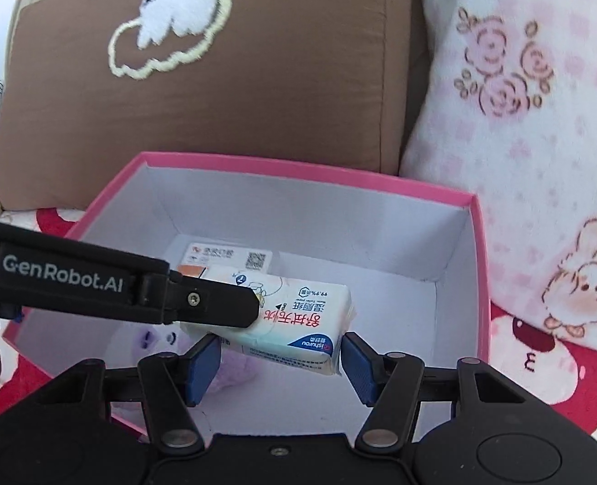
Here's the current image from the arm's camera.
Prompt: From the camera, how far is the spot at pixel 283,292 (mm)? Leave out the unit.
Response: 147

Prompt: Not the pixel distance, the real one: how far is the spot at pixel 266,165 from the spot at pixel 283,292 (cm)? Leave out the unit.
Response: 13.7

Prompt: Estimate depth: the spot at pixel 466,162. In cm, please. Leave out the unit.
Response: 22.5

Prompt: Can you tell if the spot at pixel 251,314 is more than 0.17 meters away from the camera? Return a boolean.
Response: false

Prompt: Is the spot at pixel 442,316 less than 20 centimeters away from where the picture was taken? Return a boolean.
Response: false

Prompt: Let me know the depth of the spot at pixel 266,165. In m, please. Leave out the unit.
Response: 0.255

